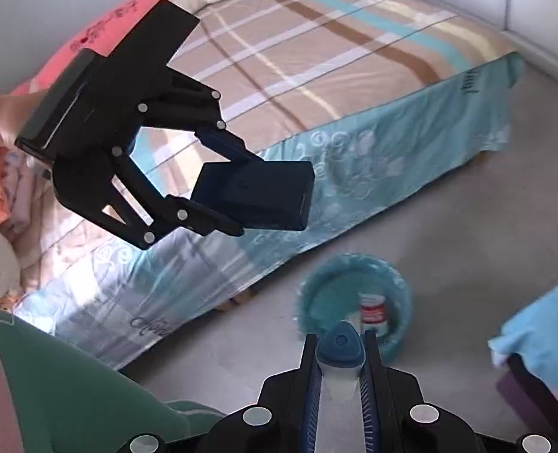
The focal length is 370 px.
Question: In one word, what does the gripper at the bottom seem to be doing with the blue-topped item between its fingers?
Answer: Holding

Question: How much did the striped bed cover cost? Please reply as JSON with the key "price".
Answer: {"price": "can't tell from the photo"}

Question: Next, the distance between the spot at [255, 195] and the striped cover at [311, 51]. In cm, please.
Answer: Roughly 92.1cm.

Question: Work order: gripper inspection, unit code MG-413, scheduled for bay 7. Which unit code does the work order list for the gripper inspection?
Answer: The unit code listed is MG-413.

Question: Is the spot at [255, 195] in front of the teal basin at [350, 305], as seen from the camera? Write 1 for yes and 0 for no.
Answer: 1

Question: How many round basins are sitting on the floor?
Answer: There is one round basin on the floor.

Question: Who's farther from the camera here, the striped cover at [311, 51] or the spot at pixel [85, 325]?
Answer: The striped cover at [311, 51].

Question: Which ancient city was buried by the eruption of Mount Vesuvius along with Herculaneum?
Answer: Pompeii

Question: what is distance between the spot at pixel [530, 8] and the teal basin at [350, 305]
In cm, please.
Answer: Roughly 156.8cm.

